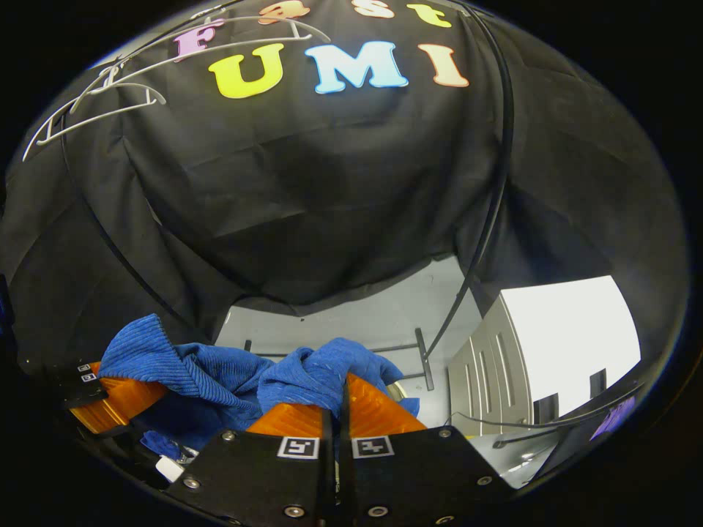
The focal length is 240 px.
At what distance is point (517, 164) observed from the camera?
2.191 ft

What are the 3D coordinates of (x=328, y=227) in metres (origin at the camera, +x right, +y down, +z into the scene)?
(-0.094, -0.170, 0.952)

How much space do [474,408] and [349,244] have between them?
853mm

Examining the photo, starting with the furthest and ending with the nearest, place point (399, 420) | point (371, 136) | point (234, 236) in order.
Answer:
point (234, 236) > point (371, 136) > point (399, 420)

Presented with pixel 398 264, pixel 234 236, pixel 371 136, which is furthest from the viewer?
pixel 398 264

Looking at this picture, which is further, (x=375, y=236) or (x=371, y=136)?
(x=375, y=236)

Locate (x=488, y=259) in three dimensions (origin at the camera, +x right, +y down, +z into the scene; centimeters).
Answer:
(71.6, -2.8, 107.7)

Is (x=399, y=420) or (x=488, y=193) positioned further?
(x=488, y=193)

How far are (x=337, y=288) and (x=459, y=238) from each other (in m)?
0.72

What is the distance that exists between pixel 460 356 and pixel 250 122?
3.889ft

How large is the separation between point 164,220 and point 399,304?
122.5 centimetres

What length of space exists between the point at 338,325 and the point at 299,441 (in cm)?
104.2

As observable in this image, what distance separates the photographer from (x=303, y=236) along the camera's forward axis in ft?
3.15

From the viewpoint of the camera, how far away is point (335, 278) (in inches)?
44.77

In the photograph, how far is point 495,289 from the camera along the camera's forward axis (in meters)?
1.00

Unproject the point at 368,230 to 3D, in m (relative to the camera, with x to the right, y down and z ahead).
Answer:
(0.075, -0.158, 0.994)

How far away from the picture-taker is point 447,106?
0.66m

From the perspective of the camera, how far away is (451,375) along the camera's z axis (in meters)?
0.72

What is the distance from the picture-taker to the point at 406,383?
2.639 ft

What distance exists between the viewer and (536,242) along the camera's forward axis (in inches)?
28.65

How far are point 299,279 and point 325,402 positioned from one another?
102.8 cm

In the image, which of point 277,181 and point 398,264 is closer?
point 277,181

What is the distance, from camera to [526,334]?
0.35 metres
